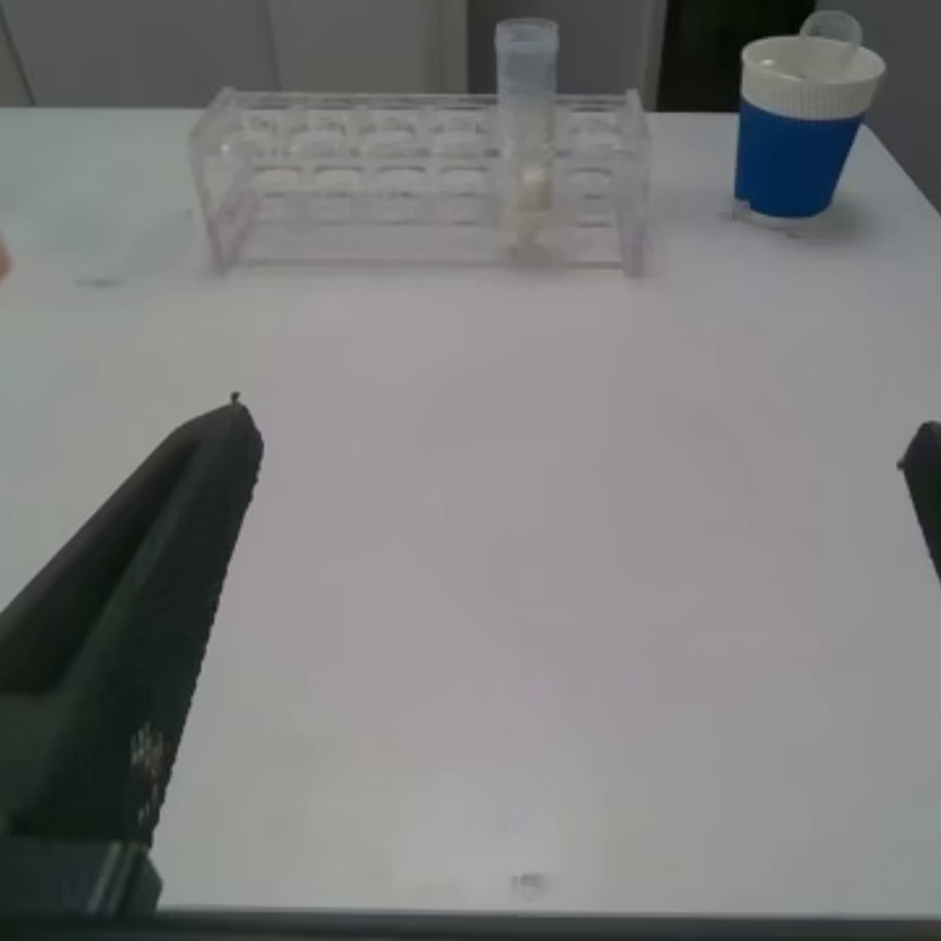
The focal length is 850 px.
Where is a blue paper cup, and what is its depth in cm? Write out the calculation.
Location: (798, 113)
Edges: (741, 128), (856, 135)
Apparent size = sqrt((856 - 741)**2 + (135 - 128)**2) = 115 px
Physical size ~ 6.4 cm
Depth = focal length * physical size / apparent size = 850 * 6.4 / 115 = 47.3 cm
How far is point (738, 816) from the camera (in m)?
0.250
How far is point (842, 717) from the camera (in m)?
0.274
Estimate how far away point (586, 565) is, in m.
0.320
